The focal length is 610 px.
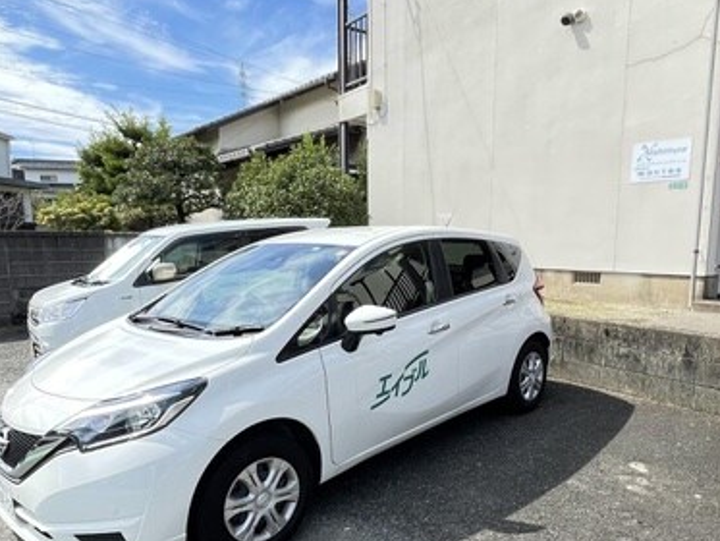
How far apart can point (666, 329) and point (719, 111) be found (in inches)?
126

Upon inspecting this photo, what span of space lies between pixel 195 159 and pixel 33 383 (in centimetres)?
1285

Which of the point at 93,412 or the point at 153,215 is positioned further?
the point at 153,215

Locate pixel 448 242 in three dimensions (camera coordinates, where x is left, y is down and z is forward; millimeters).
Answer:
(-639, -182, 4320)

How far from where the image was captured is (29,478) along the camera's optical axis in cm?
262

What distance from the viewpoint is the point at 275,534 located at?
9.55 feet

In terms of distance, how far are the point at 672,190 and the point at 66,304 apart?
6.90 metres

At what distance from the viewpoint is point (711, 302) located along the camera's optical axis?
23.2 ft

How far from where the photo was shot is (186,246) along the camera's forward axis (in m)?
6.99

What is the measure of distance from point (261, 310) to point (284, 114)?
17.4m

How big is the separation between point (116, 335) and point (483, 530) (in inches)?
91.8

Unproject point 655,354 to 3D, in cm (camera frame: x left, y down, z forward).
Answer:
(-259, 75, 515)

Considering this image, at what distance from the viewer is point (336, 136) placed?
658 inches

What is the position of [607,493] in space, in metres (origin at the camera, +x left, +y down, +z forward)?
(-1.47, 1.33, 3.43)

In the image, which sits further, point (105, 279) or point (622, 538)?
point (105, 279)

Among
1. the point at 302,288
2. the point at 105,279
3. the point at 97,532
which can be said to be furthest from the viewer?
the point at 105,279

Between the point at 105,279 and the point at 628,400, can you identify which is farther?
the point at 105,279

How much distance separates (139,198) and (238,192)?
3.11 m

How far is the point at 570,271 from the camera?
27.7 feet

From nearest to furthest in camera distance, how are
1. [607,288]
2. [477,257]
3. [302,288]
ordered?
[302,288], [477,257], [607,288]

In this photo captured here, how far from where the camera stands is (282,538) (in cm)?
294

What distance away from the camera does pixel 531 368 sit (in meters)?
4.87

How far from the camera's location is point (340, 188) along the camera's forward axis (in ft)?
39.8
